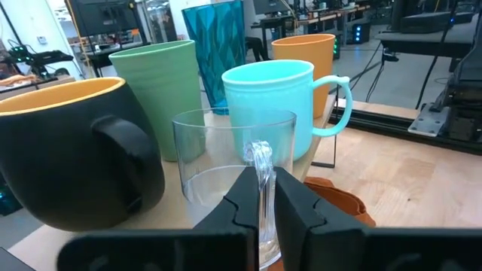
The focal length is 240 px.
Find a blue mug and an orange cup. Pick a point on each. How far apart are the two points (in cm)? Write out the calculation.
Blue mug: at (272, 83), depth ≈ 19.4 cm
Orange cup: at (309, 47), depth ≈ 28.0 cm
Offset in the image plane ≈ 8.1 cm
Depth offset = 28.0 − 19.4 = 8.6 cm
Distance = √(offset in the image plane² + depth offset²) = √(8.1² + 8.6²) = 11.8 cm
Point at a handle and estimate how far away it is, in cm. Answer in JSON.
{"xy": [324, 132], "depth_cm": 24.3}
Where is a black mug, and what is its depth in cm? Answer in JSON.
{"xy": [80, 168], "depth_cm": 15.5}
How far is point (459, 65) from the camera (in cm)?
43.1
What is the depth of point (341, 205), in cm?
33.9
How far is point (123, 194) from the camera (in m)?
0.176
